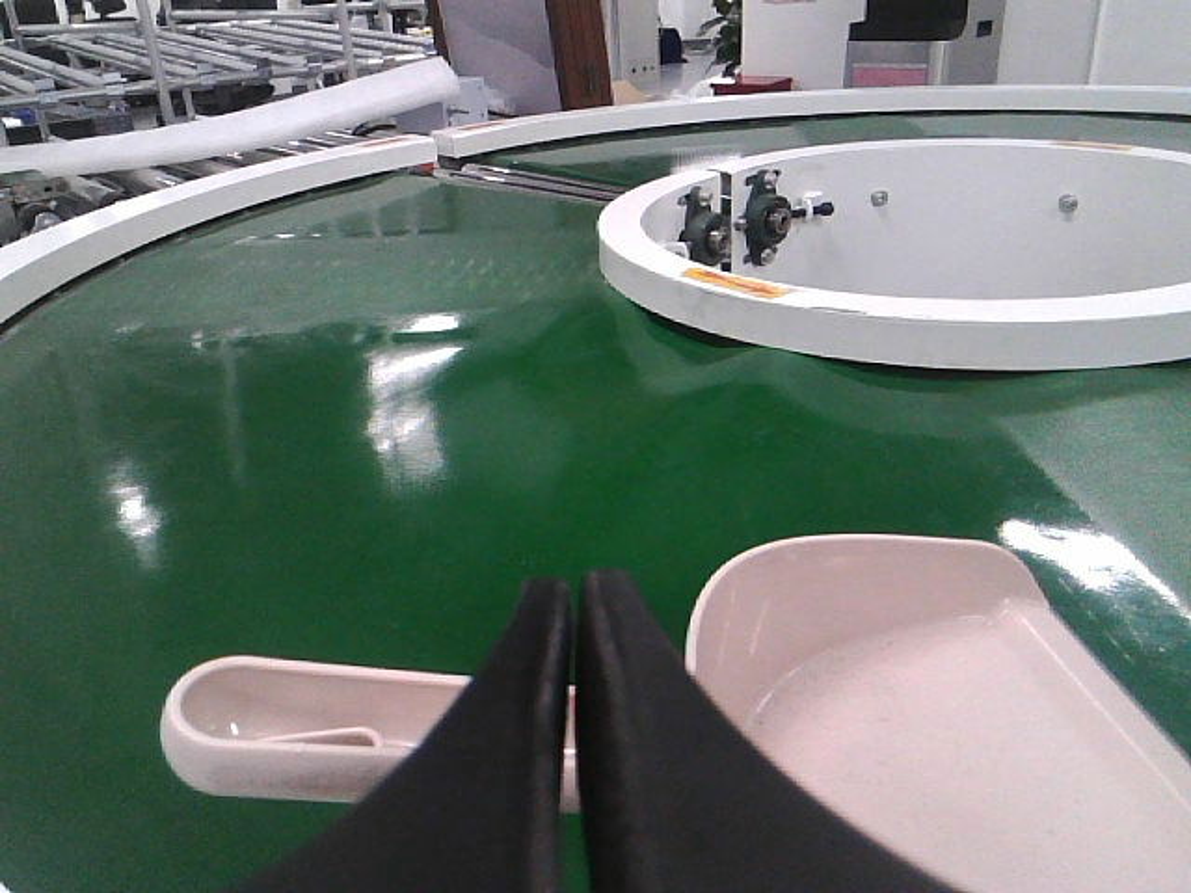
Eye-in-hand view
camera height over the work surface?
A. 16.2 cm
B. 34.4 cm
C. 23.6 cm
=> C. 23.6 cm
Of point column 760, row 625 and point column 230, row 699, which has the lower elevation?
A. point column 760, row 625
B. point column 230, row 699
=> A. point column 760, row 625
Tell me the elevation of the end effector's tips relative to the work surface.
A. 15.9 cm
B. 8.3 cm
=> A. 15.9 cm
